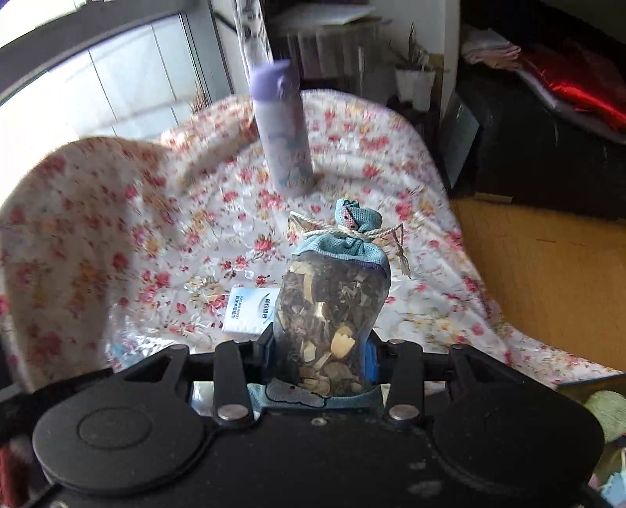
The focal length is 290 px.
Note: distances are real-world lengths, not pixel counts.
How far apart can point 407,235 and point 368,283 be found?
238 millimetres

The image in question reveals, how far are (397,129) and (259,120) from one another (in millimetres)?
281

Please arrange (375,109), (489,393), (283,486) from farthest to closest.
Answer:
1. (375,109)
2. (489,393)
3. (283,486)

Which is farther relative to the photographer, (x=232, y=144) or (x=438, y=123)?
(x=438, y=123)

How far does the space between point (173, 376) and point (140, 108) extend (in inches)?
60.62

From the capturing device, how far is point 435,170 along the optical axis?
0.42m

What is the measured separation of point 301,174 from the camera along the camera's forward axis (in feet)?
1.22

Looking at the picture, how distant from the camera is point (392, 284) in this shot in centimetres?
28.4

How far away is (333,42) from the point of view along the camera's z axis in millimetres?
571

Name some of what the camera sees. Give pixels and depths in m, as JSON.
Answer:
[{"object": "herb sachet", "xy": [332, 308], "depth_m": 0.109}, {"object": "purple bottle", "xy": [284, 136], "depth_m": 0.323}, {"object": "floral cloth", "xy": [164, 242], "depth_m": 0.357}, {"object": "tissue pack", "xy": [250, 311], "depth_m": 0.261}]

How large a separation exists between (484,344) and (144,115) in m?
1.58

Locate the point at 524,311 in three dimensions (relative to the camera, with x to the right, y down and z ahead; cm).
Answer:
(54.1, 14.1, 62.5)

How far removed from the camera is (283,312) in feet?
0.38

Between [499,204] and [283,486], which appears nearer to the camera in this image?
[283,486]

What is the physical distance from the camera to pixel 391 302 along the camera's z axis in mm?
279

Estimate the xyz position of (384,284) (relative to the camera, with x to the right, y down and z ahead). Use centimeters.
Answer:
(2.6, 1.0, 11.2)

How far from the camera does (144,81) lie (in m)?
0.99

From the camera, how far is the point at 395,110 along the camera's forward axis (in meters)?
0.85
